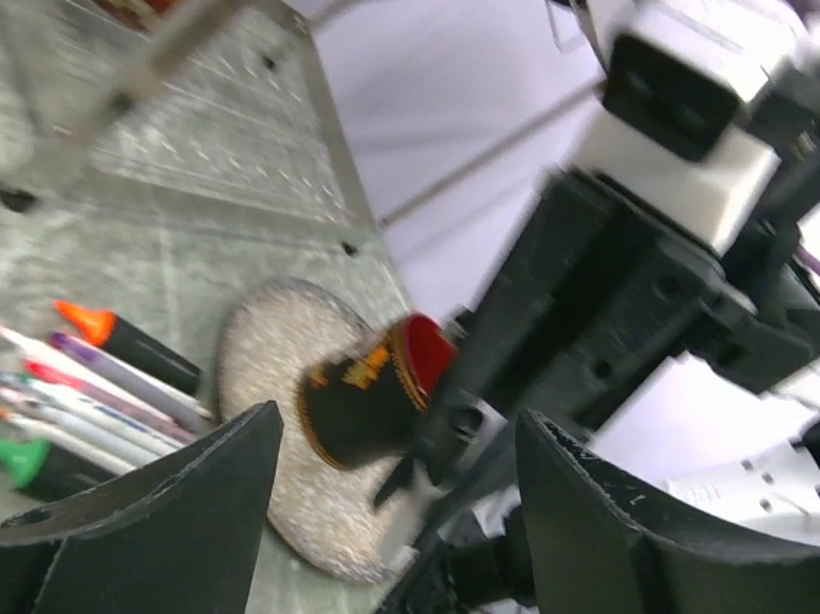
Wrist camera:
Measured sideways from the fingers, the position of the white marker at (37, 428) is 7.4 inches to the left.
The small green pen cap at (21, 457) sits 8.7 inches from the gripper's fingertips.
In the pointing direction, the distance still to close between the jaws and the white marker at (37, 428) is 2.6 inches.
